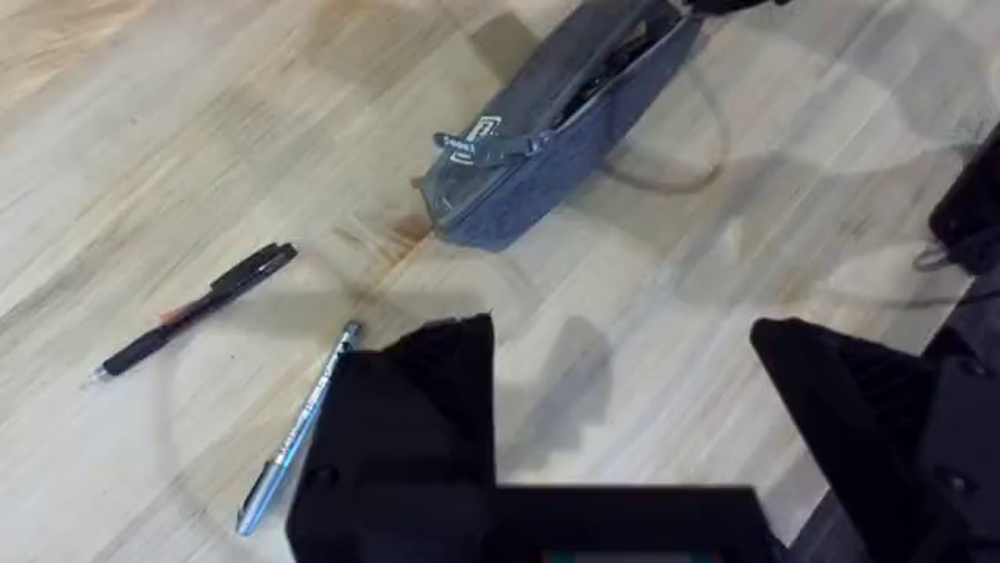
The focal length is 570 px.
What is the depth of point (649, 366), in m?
0.42
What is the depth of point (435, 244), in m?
0.39
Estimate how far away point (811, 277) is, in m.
0.46
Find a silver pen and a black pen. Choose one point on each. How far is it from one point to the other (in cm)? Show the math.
Silver pen: pixel (275, 468), depth ~ 35.0 cm
Black pen: pixel (275, 255), depth ~ 36.1 cm
Difference in the image plane ~ 13.1 cm
Depth difference = 36.1 - 35.0 = 1.1 cm
Straight-line distance = sqrt(difference in the image plane**2 + depth difference**2) = sqrt(13.1**2 + 1.1**2) = 13.1 cm
